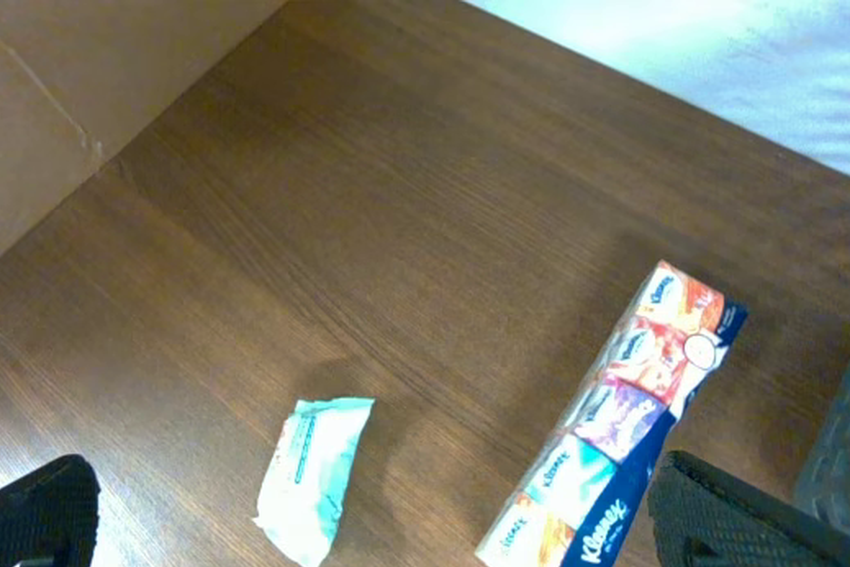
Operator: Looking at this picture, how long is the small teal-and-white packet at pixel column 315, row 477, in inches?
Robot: The real-world length of the small teal-and-white packet at pixel column 315, row 477 comes to approximately 4.5 in.
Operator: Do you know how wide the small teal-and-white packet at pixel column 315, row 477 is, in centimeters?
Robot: The small teal-and-white packet at pixel column 315, row 477 has a width of 6.1 cm.
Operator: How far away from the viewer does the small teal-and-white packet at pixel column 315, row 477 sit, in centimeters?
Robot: Measured from the camera, the small teal-and-white packet at pixel column 315, row 477 is 38.8 cm away.
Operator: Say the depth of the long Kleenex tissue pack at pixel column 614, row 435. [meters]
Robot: From where the picture was taken, the long Kleenex tissue pack at pixel column 614, row 435 is about 0.367 m away.
